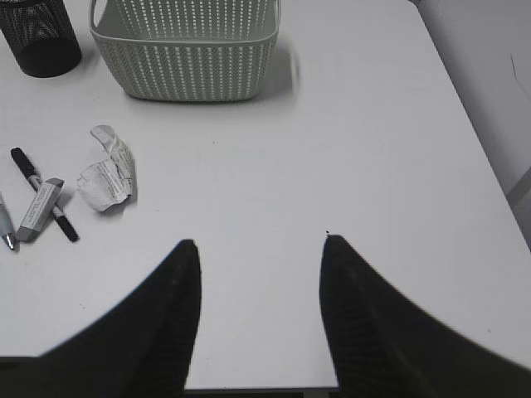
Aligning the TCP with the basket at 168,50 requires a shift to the left.
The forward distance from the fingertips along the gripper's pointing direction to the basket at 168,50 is thirteen inches.
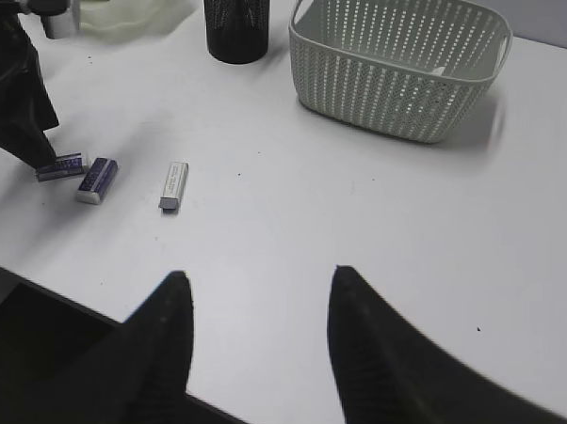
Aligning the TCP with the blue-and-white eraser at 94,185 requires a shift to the left.
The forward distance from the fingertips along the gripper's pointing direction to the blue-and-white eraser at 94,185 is eleven inches.
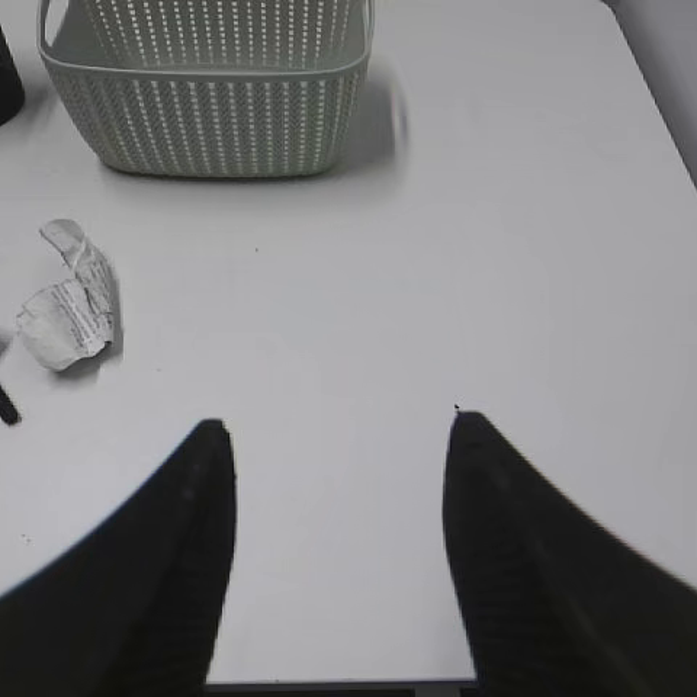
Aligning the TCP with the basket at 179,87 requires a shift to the left.
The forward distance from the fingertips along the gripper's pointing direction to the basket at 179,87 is thirteen inches.
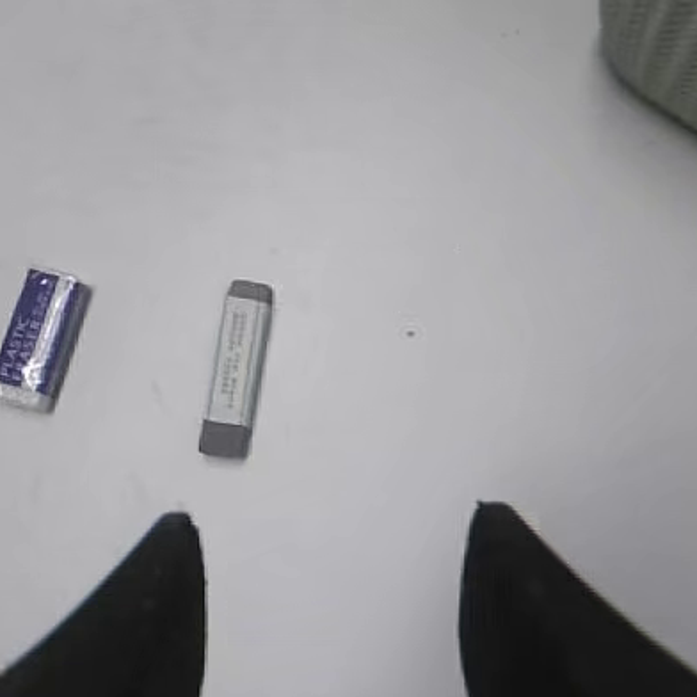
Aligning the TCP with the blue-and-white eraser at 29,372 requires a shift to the left.
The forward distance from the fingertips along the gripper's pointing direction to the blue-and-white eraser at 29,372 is seven inches.
